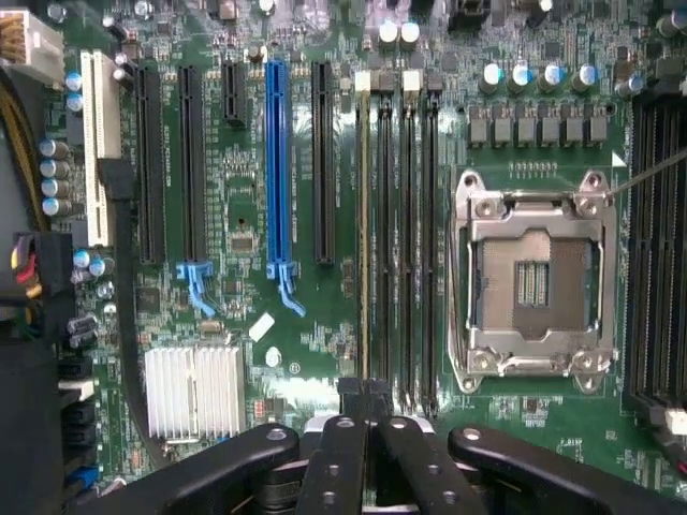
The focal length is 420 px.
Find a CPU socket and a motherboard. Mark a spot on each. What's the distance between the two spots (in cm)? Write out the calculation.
CPU socket: at (530, 290), depth ~ 19.3 cm
Motherboard: at (376, 195), depth ~ 19.5 cm
Gap in the image plane ~ 8.3 cm
Depth gap = 19.5 - 19.3 = 0.2 cm
Straight-line distance = sqrt(gap in the image plane**2 + depth gap**2) = sqrt(8.3**2 + 0.2**2) = 8.3 cm
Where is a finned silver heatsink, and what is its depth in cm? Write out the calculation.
Pixel: (194, 385)
Edge pixels: (147, 394), (242, 391)
Size in the image = sqrt((242 - 147)**2 + (394 - 391)**2) = 95 px
Actual size ~ 4.4 cm
Depth = focal length * actual size / size in the image = 420 * 4.4 / 95 = 19.5 cm
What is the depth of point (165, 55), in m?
0.197
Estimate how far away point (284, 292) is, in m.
0.187
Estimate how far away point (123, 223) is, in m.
0.190
